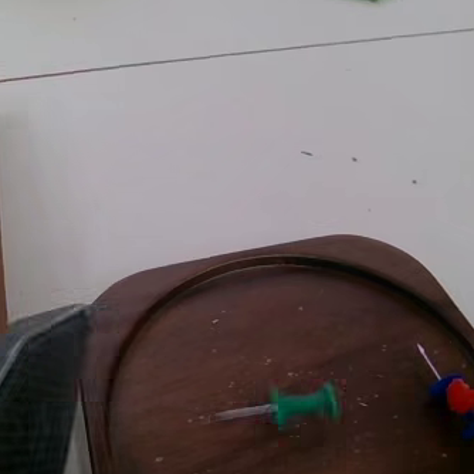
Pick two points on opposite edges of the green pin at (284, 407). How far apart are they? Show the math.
True size ≈ 2.8 cm
Endpoints: (216, 417), (338, 401)
Size in pixels = sqrt((338 - 216)^2 + (417 - 401)^2) = 123 px
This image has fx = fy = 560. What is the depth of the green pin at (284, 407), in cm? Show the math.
Distance = focal length * true size / size in pixels = 560 * 2.8 / 123 = 12.7 cm
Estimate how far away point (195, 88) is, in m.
0.24
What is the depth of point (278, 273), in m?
0.16
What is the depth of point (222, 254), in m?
0.16
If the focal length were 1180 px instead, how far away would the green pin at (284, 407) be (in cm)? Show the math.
Distance = focal length * true size / size in pixels = 1180 * 2.8 / 123 = 26.9 cm
